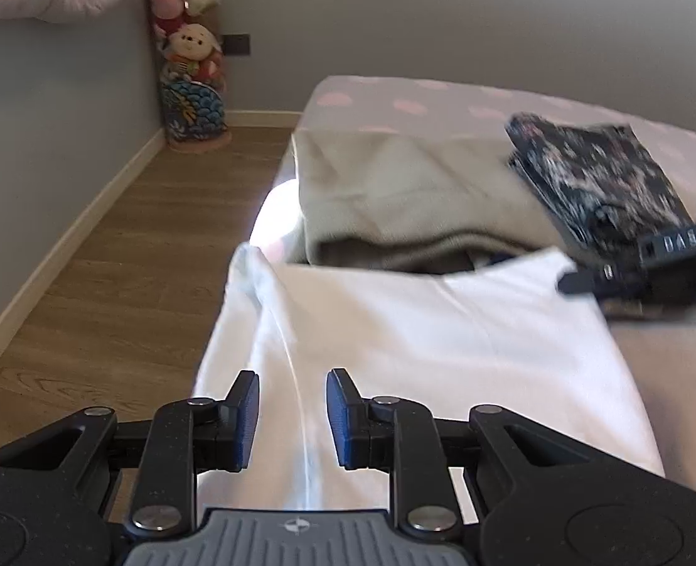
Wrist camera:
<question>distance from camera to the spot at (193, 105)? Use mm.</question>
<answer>Close to 1535 mm.</answer>
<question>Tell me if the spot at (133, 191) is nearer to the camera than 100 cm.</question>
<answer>no</answer>
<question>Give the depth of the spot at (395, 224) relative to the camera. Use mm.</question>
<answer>383 mm from the camera.</answer>
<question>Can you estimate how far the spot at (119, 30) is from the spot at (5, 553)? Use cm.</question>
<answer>My estimate is 155.9 cm.</answer>
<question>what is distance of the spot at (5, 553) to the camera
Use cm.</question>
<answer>4.3 cm or so.</answer>
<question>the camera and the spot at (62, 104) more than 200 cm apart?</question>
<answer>no</answer>
